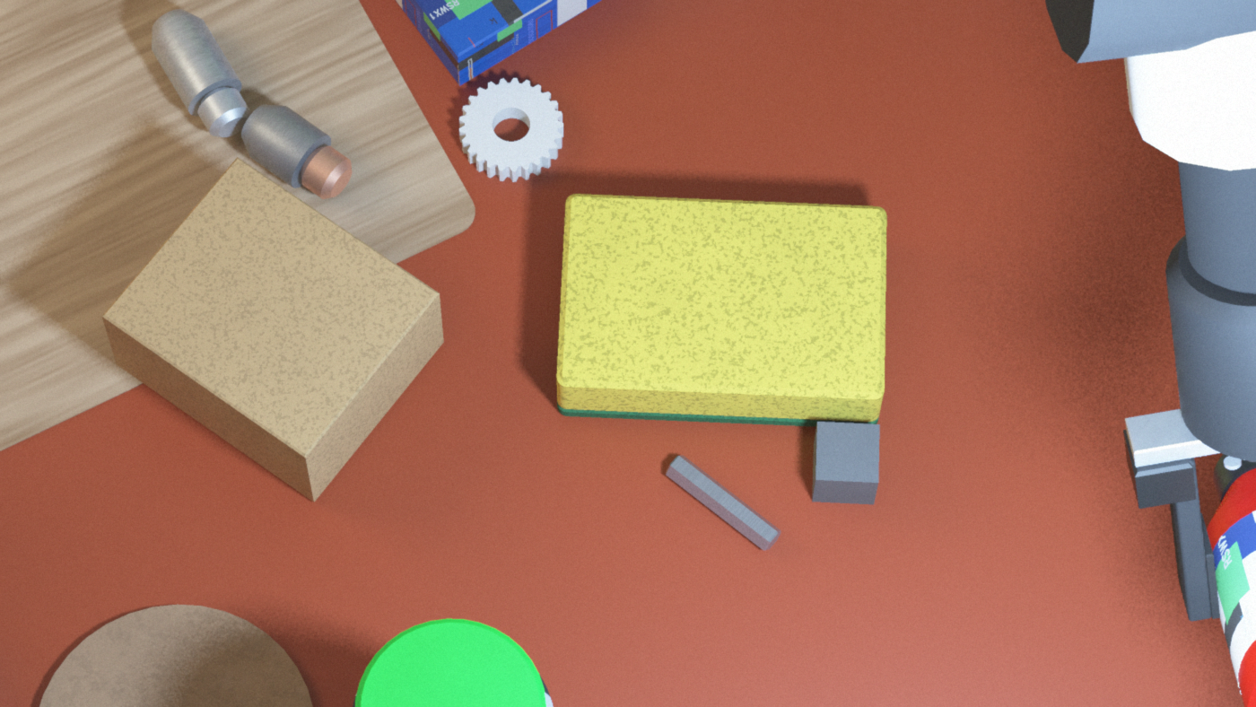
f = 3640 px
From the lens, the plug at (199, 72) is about 1.32 meters away.
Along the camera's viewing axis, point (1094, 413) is 1.30 meters out.
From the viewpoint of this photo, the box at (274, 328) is 1.26 meters away.
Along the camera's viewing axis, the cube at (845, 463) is 1.26 meters out.
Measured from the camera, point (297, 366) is 1.25 meters away.
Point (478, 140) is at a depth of 1.33 meters.
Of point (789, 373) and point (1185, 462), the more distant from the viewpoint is point (789, 373).
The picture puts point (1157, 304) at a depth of 1.31 meters.
